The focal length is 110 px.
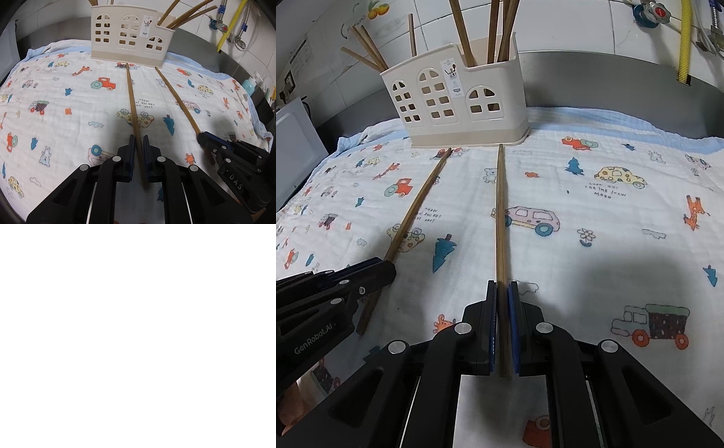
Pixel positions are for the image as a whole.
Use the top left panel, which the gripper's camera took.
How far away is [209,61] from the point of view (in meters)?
0.341

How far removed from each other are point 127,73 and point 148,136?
0.445 ft

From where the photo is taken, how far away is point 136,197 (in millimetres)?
85

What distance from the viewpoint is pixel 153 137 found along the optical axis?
0.133m

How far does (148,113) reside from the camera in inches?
6.11

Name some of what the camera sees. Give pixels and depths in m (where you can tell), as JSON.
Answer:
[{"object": "white cloth", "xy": [69, 103], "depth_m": 0.140}, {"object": "yellow hose", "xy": [231, 26]}, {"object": "cream house-shaped utensil holder", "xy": [127, 36], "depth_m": 0.187}, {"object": "wooden chopstick", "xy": [131, 98], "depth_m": 0.167}, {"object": "teal bottle", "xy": [249, 85]}]

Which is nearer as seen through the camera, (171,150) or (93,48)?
(171,150)

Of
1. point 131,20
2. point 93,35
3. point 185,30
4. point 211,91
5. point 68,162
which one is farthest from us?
point 185,30

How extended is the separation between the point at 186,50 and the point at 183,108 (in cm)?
28.2

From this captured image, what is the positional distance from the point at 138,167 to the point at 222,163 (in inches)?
3.78

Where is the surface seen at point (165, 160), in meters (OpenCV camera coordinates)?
(0.021, 0.039, 0.076)

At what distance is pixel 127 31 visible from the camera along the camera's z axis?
17.8 cm

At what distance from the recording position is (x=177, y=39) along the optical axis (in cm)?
29.1

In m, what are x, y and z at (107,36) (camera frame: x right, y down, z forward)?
(-0.071, -0.169, 0.187)

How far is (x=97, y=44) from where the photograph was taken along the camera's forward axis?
20.5 centimetres

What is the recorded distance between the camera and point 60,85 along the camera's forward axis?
158 millimetres

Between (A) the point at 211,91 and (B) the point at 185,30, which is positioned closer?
(A) the point at 211,91

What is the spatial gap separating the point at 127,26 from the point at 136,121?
0.634 ft
